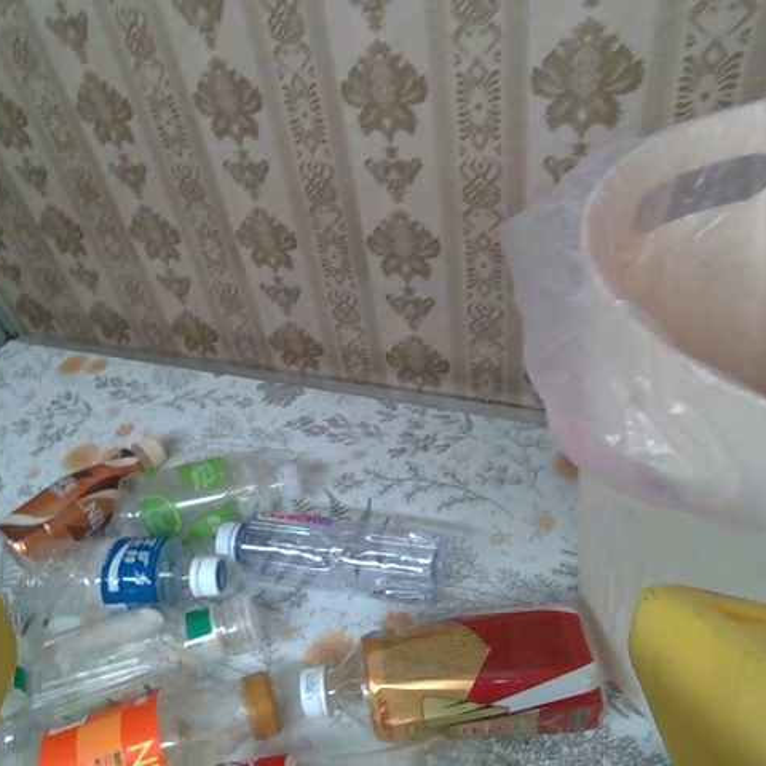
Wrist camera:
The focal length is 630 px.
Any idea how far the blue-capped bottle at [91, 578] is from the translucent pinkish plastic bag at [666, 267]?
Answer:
roughly 18.5 in
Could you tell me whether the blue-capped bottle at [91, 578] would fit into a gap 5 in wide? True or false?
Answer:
true
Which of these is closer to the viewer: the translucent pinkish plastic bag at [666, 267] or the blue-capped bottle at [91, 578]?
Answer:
the translucent pinkish plastic bag
